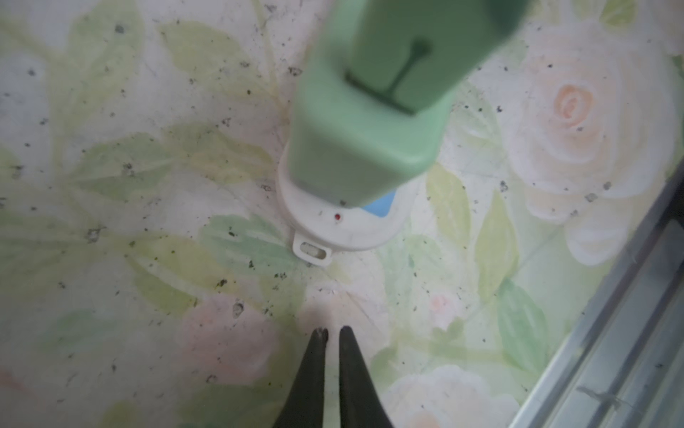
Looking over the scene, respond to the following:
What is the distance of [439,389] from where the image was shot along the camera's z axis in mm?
115

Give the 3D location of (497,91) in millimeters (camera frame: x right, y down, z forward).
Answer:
(93, -60, 135)

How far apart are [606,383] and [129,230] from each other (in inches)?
9.87

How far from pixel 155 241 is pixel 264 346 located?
0.060 m

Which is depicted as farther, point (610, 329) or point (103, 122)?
point (610, 329)

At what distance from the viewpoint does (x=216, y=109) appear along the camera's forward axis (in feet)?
0.345

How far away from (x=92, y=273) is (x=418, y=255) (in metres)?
0.137

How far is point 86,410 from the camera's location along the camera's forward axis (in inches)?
3.47

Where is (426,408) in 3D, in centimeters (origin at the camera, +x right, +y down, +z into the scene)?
(4.4, 8.9, 11.3)

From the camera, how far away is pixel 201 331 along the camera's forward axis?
0.319ft

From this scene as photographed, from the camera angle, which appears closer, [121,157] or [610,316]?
[121,157]

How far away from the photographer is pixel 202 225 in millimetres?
100

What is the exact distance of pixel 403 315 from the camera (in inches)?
4.49

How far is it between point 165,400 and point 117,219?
6.8 centimetres

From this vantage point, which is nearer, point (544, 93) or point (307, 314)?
point (307, 314)

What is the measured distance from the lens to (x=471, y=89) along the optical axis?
132 millimetres

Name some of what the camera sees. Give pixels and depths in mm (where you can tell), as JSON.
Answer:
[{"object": "green plug", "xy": [369, 111]}, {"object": "white power strip", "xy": [344, 225]}, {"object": "blue socket", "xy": [381, 203]}, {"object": "metal rail", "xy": [610, 334], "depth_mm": 137}]

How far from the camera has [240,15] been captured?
0.362 feet
